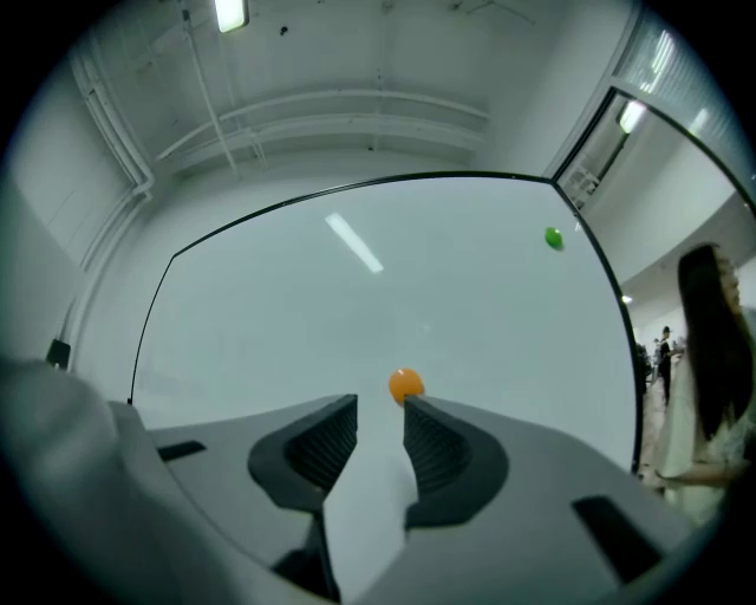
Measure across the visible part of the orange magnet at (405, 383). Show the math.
True size ≈ 3.1 cm
Endpoints: (389, 393), (418, 376)
Size in the image = sqrt((418 - 389)^2 + (393 - 376)^2) = 34 px
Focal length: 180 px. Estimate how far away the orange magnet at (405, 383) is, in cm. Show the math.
Depth = focal length * true size / size in the image = 180 * 3.1 / 34 = 16.4 cm
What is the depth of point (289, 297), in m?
0.227
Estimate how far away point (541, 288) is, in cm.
16.5
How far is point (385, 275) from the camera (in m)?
0.211
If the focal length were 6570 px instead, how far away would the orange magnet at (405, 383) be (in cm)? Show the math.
Depth = focal length * true size / size in the image = 6570 * 3.1 / 34 = 599.0 cm
